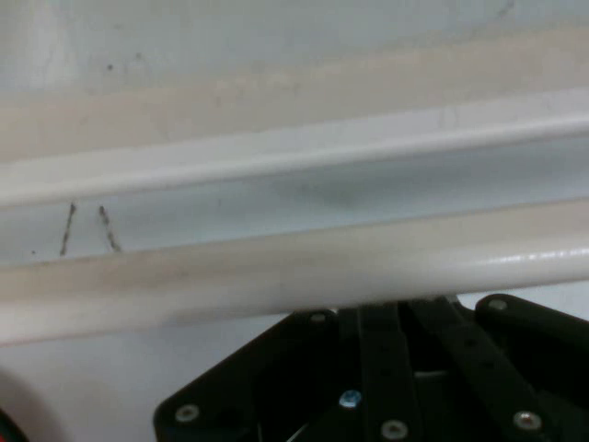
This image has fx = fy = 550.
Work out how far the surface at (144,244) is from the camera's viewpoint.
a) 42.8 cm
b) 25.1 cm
b
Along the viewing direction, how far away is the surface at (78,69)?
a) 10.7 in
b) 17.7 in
a
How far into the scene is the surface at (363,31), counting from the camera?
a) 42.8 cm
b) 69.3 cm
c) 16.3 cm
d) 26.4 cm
d
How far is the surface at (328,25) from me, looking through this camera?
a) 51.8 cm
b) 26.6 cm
b
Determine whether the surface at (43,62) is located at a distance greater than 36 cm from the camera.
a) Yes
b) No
b
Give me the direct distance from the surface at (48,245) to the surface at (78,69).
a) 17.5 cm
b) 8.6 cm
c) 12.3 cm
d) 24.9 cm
b
